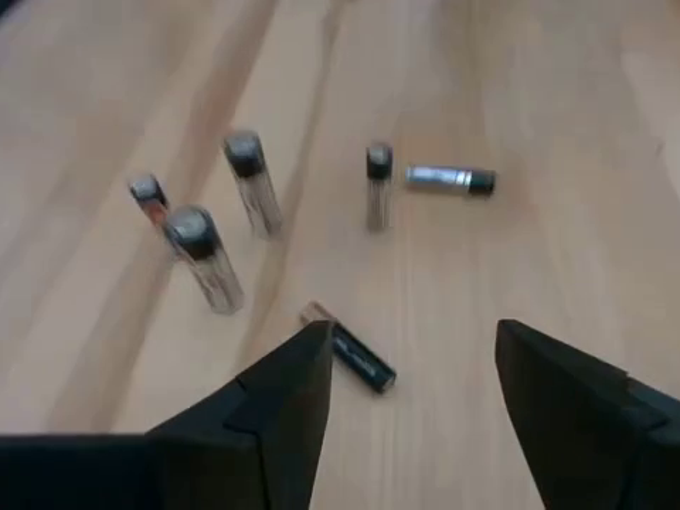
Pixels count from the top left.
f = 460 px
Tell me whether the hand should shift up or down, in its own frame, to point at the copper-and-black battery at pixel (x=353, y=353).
Down.

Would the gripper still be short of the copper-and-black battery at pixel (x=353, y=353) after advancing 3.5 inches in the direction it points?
Nope.

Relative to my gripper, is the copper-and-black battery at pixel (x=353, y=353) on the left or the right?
left

